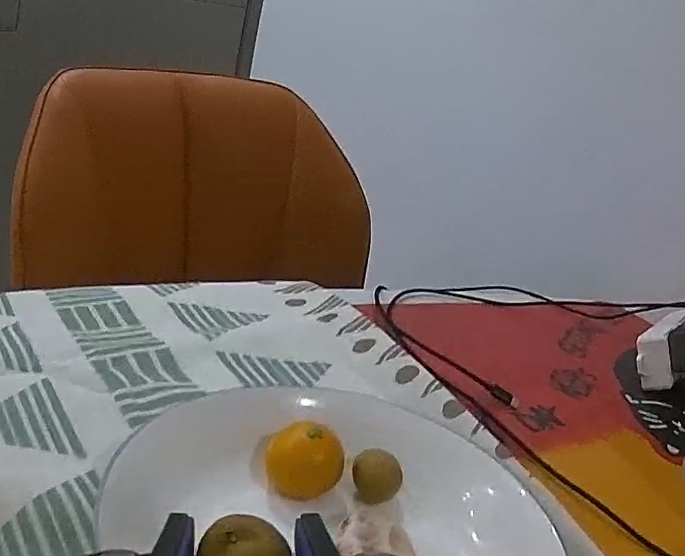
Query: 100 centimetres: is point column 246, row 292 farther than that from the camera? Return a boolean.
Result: False
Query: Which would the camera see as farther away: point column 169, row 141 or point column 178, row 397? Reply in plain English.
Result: The more distant is point column 169, row 141.
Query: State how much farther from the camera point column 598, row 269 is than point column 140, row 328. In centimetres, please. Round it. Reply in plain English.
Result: Close to 46 centimetres.
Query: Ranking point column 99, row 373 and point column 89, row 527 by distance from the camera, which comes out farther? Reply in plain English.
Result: Point column 99, row 373 is farther.
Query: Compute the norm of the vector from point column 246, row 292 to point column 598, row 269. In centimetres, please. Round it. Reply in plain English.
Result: My estimate is 59 centimetres.
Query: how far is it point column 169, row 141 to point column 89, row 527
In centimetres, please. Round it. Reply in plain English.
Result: It's about 58 centimetres.
